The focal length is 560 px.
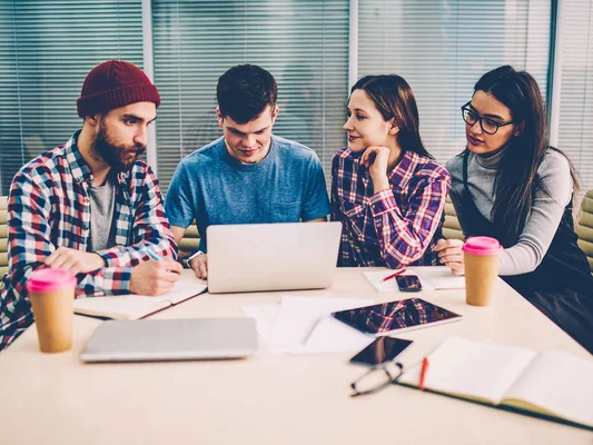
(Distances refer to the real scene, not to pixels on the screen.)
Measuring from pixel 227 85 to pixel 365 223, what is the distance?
69 cm

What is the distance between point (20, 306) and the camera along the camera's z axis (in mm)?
1548

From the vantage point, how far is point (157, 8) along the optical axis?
3.19 meters

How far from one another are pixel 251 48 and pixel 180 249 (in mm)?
1354

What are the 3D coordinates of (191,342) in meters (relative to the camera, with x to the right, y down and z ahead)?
(-0.20, 0.23, 1.08)

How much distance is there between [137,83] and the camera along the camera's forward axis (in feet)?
5.61

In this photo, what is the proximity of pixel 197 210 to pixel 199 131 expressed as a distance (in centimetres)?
124

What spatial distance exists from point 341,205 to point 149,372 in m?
1.27

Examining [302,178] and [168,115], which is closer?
[302,178]

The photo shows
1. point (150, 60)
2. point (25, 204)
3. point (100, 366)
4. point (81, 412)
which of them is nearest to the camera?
point (81, 412)

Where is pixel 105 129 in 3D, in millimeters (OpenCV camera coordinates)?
(-586, -284, 1716)

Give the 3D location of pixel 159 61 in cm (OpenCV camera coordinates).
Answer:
(-79, -93, 323)

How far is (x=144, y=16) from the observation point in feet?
10.3

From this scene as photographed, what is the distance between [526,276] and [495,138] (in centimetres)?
49

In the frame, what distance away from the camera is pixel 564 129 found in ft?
10.8

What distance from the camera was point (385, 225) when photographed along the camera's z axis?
180cm

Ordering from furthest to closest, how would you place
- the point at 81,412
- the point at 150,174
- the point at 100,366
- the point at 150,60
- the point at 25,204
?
the point at 150,60, the point at 150,174, the point at 25,204, the point at 100,366, the point at 81,412

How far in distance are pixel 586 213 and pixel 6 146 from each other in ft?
9.98

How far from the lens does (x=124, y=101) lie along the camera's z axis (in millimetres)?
1691

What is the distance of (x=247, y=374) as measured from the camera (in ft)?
3.29

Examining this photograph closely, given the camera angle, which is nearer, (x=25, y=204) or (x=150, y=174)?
(x=25, y=204)

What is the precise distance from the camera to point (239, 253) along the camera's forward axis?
1393 mm
